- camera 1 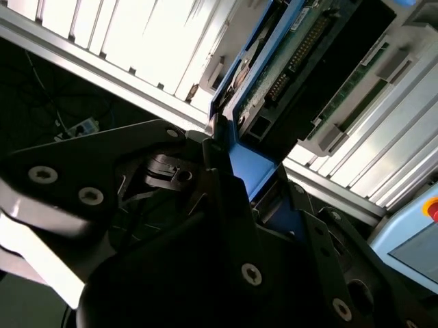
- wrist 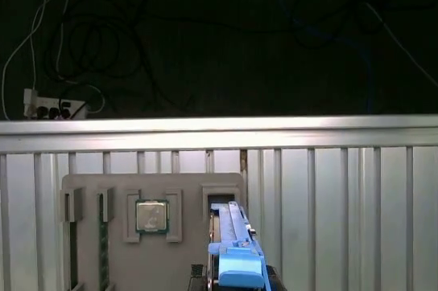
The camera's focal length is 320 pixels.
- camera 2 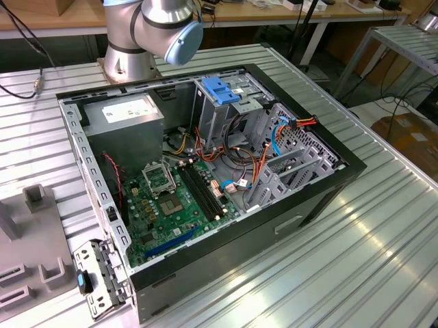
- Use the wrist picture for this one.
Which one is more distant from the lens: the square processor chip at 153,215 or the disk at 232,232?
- the square processor chip
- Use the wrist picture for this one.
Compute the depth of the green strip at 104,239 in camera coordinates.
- 0.353 m
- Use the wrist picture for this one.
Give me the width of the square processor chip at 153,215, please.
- 0.037 m
